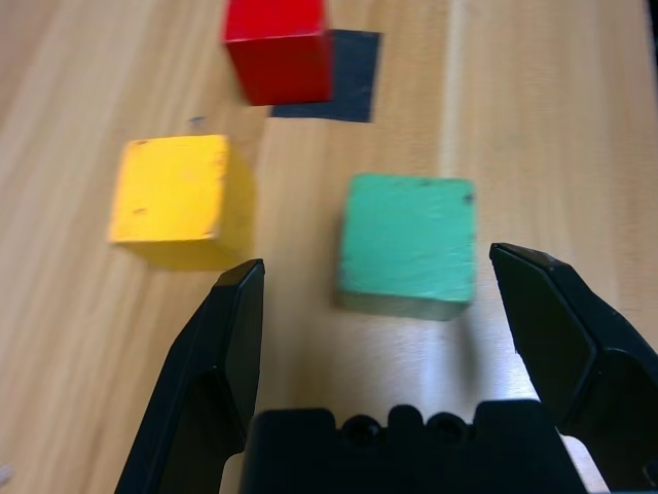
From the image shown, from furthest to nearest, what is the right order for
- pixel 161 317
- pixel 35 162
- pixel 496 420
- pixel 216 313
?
1. pixel 35 162
2. pixel 161 317
3. pixel 216 313
4. pixel 496 420

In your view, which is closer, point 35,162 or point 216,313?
point 216,313

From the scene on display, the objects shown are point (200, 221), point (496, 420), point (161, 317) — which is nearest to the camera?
point (496, 420)

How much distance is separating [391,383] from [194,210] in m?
0.09

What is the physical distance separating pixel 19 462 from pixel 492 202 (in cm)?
20.7

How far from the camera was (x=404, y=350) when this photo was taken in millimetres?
151

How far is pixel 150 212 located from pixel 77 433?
3.51 inches

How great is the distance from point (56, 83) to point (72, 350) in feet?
0.46

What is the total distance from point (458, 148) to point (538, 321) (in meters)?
0.10

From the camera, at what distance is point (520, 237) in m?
0.16

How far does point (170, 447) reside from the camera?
0.06 meters

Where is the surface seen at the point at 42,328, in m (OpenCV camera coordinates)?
(-0.118, 0.032, 0.165)

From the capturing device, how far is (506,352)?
0.486ft

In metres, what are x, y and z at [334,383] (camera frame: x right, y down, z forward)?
(0.002, 0.049, 0.148)

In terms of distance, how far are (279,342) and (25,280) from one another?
11.6 centimetres

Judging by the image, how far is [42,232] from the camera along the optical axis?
18.1 centimetres

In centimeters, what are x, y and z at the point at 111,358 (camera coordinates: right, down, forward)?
(-8.6, 4.3, 15.9)

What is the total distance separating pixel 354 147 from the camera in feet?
0.60

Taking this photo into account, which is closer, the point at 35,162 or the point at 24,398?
the point at 24,398

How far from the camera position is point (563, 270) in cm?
9.3

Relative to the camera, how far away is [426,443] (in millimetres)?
58

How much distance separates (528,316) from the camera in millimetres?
100

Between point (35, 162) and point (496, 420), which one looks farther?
point (35, 162)
